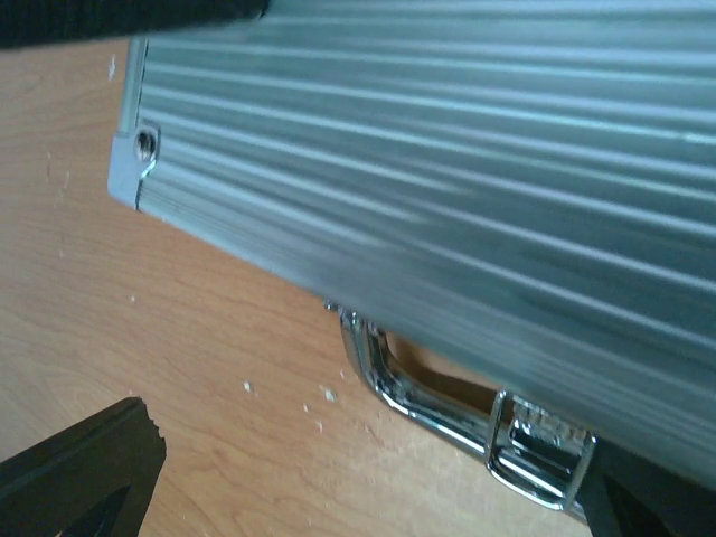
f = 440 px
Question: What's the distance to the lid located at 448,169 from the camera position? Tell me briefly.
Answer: Maybe 5.8 centimeters.

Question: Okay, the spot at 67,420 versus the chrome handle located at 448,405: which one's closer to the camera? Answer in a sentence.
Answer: The chrome handle located at 448,405 is closer.

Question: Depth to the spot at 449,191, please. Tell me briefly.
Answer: Depth: 5.8 centimeters.

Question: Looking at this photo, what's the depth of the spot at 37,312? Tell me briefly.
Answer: About 30.1 centimeters from the camera.

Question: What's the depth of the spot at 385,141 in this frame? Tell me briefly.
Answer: 6.3 centimeters from the camera.

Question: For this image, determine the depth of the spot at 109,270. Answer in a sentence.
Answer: The camera is 23.8 centimeters from the spot at 109,270.

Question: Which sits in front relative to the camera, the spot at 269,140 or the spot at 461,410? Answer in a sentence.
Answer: I'd say the spot at 269,140.

